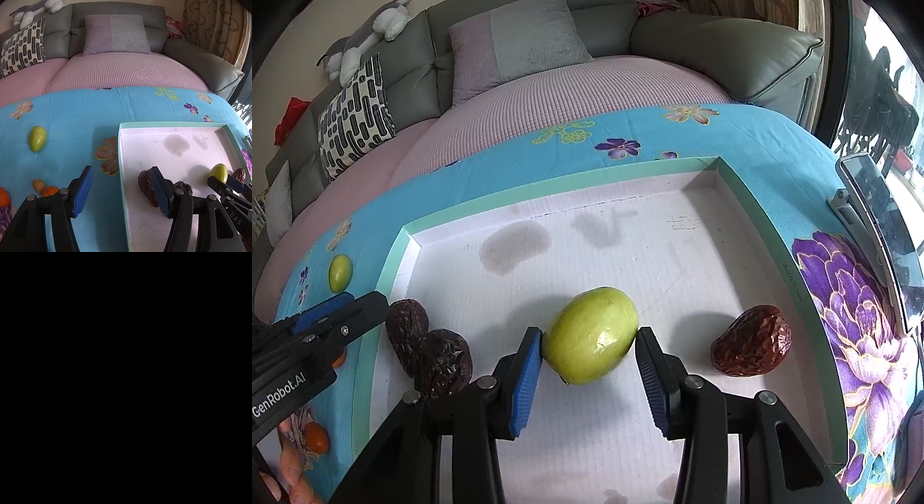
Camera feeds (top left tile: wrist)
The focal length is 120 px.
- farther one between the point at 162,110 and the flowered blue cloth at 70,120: The point at 162,110
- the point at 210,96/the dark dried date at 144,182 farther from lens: The point at 210,96
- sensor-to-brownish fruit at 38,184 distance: 12.1 cm
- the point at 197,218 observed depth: 11.9 cm
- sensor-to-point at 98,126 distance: 22.5 cm
